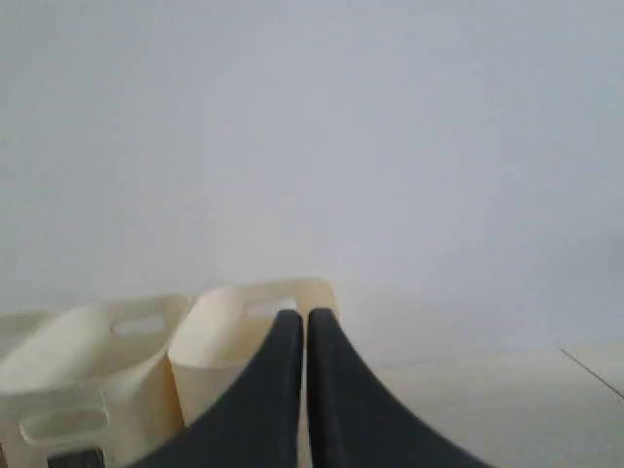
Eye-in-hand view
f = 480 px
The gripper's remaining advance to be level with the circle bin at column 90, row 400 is 10.2 in.
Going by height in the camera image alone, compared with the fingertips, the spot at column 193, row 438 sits lower.
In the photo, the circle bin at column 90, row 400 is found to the left of the gripper.
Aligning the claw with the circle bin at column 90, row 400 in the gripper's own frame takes 7.8 in to the left and 9.7 in down.
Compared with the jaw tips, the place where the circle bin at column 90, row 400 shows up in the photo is lower.
